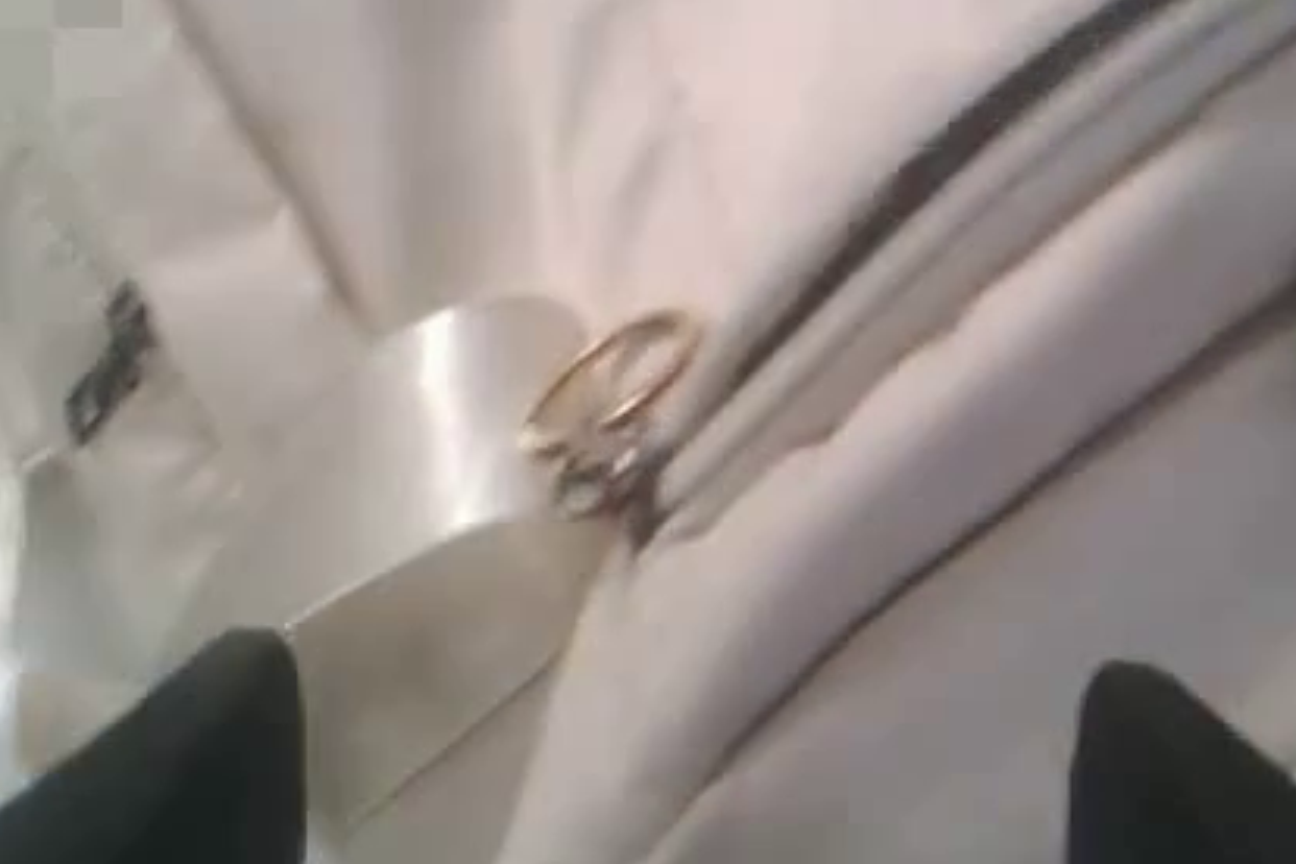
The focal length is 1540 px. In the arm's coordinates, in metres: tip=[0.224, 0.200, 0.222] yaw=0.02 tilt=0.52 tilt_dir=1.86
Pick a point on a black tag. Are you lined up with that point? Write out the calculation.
Black tag: pixel (117, 374)
Spot straight below the gripper: (751, 711)
Offset right in the image ≈ -0.139 m
Offset up in the image ≈ 0.054 m
Image right, in the arm's axes = (cos(yaw), sin(yaw)) = (cos(0.02), sin(0.02)) = (1.000, 0.020)
Image up, in the arm's axes = (-sin(yaw), cos(yaw)) = (-0.020, 1.000)
Move = offset right * image right + offset up * image up = -0.139 * (1.000, 0.020) + 0.054 * (-0.020, 1.000) = (-0.140, 0.051) m
New position = tip + move = (0.224, 0.200) + (-0.140, 0.051) = (0.084, 0.251) m
Distance to move = sqrt((-0.140)^2 + 0.051^2) = 0.149 m
Lined up (within 0.02 m)? 0.149 >= 0.02, so no
